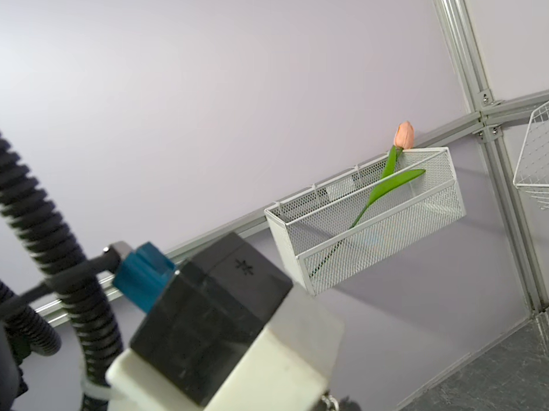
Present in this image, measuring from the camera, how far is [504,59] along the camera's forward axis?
63.0 cm

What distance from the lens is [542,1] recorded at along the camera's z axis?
52.8 centimetres

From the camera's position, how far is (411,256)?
70.1 centimetres

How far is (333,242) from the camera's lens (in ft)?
1.685

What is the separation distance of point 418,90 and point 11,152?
699mm

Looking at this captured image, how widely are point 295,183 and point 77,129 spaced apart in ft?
1.057

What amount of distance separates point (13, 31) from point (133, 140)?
19.2cm

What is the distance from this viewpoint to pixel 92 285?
0.111m

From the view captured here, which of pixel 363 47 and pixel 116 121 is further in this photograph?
pixel 363 47

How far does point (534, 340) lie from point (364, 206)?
1.276 ft

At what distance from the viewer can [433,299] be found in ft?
2.341

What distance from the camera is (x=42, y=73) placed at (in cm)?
58.6

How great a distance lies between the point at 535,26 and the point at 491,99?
151 mm

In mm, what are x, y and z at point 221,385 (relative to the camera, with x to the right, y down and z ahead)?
(-12, 40, 96)

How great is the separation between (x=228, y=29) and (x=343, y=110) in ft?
0.715

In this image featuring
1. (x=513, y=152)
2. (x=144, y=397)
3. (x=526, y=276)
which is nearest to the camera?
(x=144, y=397)

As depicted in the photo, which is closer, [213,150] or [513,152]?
[213,150]

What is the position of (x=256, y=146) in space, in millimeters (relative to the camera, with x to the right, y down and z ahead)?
(-23, -90, 640)

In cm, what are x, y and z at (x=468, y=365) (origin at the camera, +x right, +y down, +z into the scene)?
(35.3, 27.0, 66.0)

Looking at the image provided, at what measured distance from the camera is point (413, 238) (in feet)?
1.773

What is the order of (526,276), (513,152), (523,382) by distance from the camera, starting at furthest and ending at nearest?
(526,276) > (513,152) > (523,382)

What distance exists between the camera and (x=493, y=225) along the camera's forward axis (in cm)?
73.2
